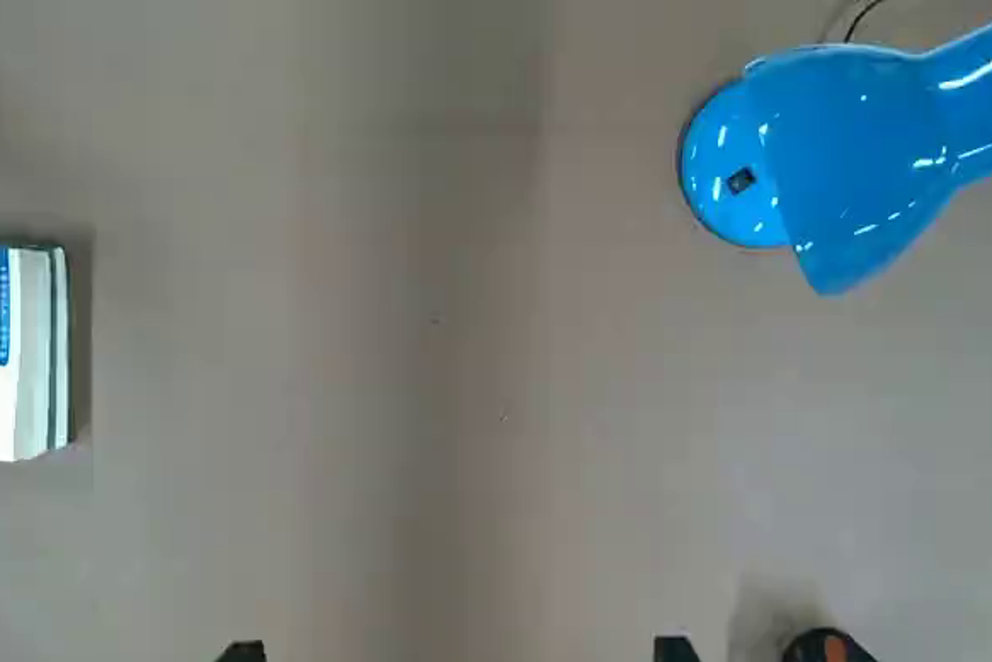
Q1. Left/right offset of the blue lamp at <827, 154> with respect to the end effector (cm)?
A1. 13.2 cm right, more or less.

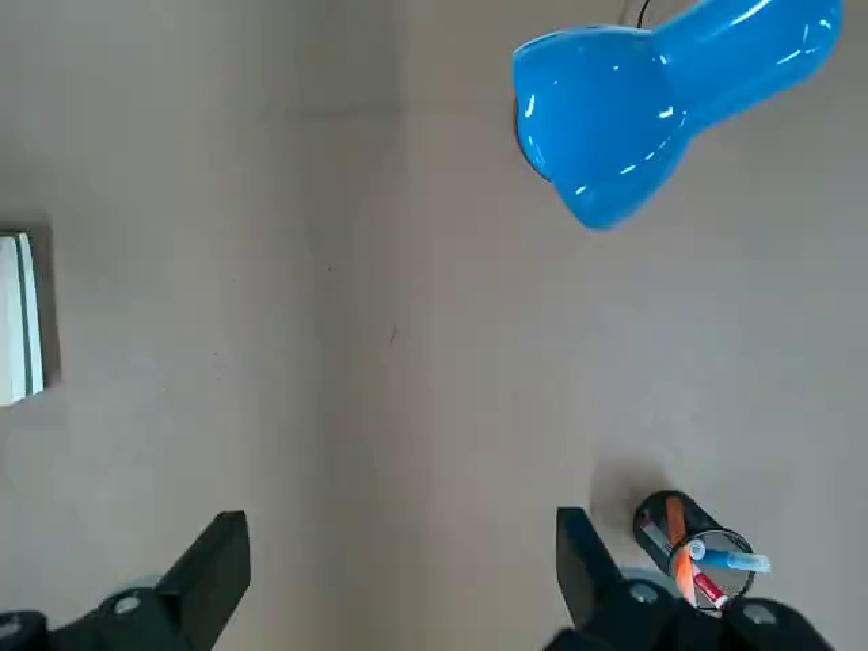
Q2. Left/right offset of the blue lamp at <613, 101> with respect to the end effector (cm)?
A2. 9.0 cm right, more or less.

